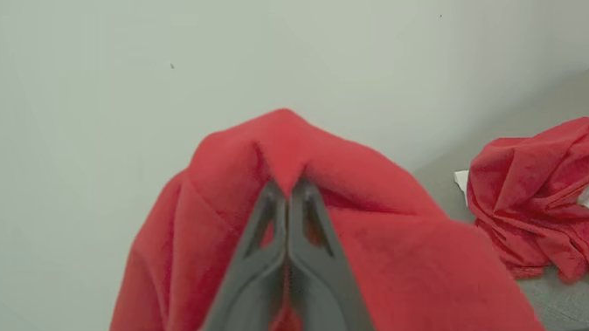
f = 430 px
**Question:** which is deeper the point at <24, 61> or the point at <461, 80>
a: the point at <461, 80>
b: the point at <24, 61>
**Answer:** a

**Question:** Let me know the depth of the point at <378, 11>.
a: 758 mm
b: 1522 mm
**Answer:** a

**Question:** I want to know how far the point at <130, 57> is from the camera.
a: 129 mm
b: 262 mm
c: 533 mm
**Answer:** c

**Question:** What distance separates the point at <461, 80> from the point at <569, 24>?
a: 936 mm
b: 458 mm
**Answer:** b

**Question:** Give me the depth of the point at <342, 104>.
a: 352 mm
b: 163 mm
c: 761 mm
d: 76 mm
**Answer:** c

